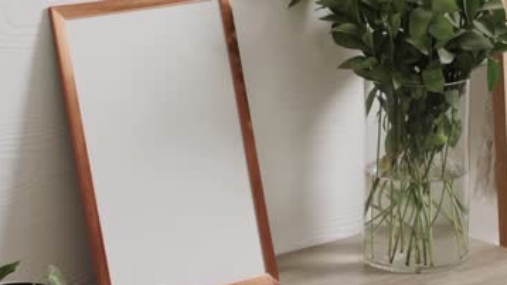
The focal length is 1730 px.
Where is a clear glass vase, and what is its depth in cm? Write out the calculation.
Pixel: (418, 180)
Opposite edges: (409, 271), (425, 88)
Span in the image = sqrt((425 - 409)^2 + (271 - 88)^2) = 184 px
Actual span: about 24.6 cm
Depth = focal length * actual span / span in the image = 1730 * 24.6 / 184 = 231.3 cm
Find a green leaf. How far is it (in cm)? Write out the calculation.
Pixel: (473, 41)
Opposite edges: (456, 40), (493, 46)
Span in the image = sqrt((493 - 456)^2 + (46 - 40)^2) = 37 px
Actual span: about 4.8 cm
Depth = focal length * actual span / span in the image = 1730 * 4.8 / 37 = 224.4 cm
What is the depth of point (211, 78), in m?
2.247
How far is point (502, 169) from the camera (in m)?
2.535
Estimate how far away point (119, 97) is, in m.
2.174
